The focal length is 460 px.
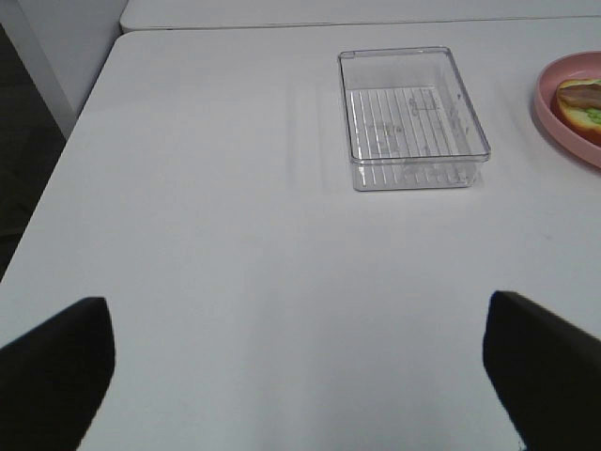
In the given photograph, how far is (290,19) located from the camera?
0.711 metres

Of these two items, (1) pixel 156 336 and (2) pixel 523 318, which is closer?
(2) pixel 523 318

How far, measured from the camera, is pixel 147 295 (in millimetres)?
409

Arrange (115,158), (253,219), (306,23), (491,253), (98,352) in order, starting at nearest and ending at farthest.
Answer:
(98,352) < (491,253) < (253,219) < (115,158) < (306,23)

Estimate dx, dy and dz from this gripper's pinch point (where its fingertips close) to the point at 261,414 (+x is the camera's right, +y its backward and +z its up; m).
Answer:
(-0.027, -0.220, -0.122)

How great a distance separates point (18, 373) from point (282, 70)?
584 millimetres

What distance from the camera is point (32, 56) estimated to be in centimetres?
52.3

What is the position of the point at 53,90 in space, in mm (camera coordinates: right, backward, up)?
(-290, -555, 136)

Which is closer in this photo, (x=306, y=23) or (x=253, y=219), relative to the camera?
(x=253, y=219)

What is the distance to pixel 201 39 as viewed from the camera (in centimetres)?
68.2

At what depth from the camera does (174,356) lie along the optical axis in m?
0.372

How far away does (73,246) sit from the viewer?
1.467 ft

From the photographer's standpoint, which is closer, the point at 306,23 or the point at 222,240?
the point at 222,240

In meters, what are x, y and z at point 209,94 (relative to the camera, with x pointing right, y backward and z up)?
(-0.114, -0.597, 0.142)

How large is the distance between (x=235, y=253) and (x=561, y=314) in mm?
283

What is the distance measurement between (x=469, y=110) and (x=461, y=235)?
0.456ft

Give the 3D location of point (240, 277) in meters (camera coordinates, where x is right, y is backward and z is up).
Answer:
(-0.052, -0.417, -0.066)

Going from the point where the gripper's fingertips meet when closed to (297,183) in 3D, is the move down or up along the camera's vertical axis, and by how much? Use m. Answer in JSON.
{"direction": "up", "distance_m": 0.054}

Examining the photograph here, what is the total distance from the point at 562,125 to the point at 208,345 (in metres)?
0.418

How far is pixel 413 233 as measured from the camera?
44.4 cm

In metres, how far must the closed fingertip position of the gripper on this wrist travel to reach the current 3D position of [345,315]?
0.278

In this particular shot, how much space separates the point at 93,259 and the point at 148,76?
0.965 ft

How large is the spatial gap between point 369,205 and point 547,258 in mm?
167

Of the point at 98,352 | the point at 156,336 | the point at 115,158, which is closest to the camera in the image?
the point at 98,352

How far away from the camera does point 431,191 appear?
0.478 m

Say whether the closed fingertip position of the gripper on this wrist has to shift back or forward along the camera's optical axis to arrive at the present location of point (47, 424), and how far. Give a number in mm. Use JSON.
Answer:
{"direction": "back", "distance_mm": 29}

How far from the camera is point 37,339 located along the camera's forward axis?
9.3 centimetres
